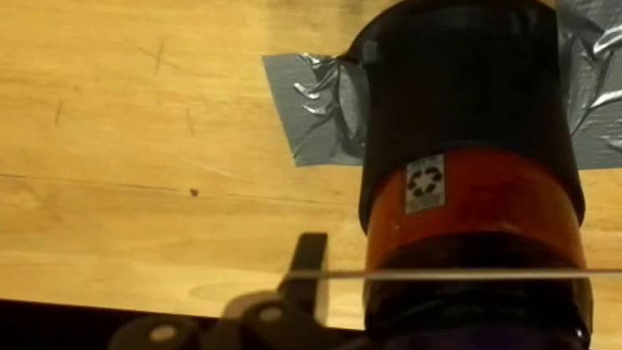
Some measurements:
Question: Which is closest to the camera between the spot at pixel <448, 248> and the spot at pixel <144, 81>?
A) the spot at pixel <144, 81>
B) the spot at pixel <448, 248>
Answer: B)

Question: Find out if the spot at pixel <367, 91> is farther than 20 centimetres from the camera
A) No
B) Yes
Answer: B)

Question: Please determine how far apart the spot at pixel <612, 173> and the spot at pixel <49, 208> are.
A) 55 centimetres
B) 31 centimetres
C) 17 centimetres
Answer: B)

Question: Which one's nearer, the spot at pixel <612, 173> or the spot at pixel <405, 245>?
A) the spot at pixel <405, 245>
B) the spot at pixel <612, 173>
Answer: A)

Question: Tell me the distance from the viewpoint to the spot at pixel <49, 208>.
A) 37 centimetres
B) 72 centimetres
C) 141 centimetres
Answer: A)

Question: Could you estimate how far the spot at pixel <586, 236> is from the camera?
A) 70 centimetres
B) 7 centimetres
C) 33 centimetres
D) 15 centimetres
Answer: C)

